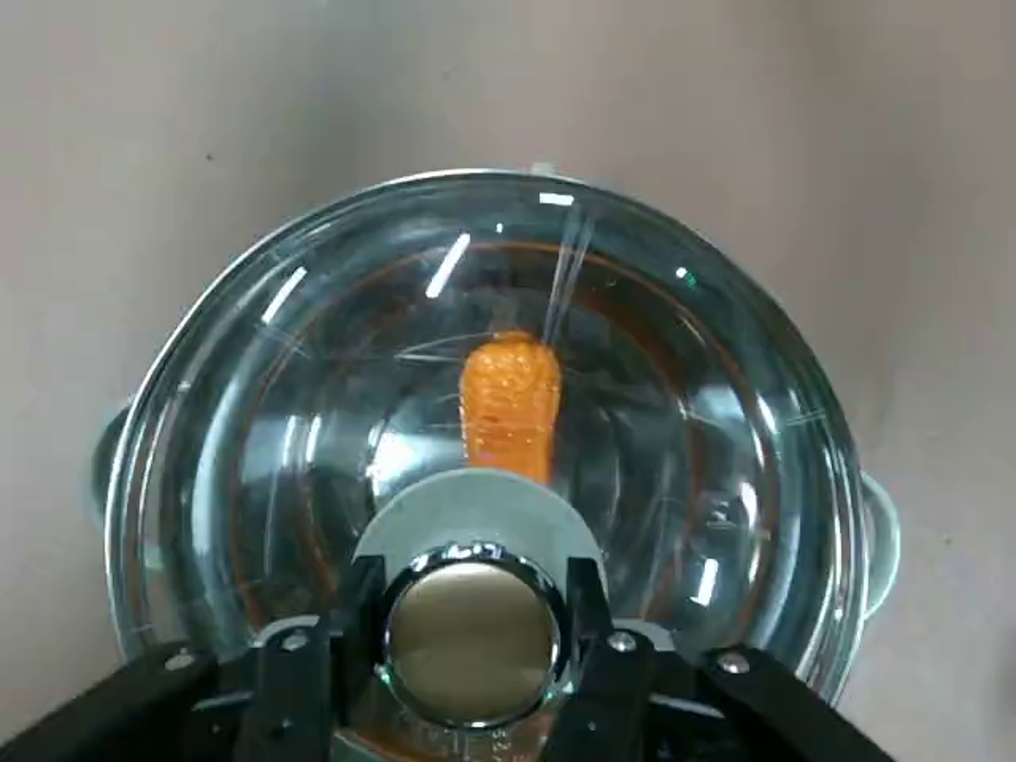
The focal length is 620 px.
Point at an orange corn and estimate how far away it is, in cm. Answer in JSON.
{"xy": [510, 384], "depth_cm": 23.0}
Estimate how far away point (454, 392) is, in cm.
24.1
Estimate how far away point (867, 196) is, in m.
0.361
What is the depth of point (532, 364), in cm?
22.7
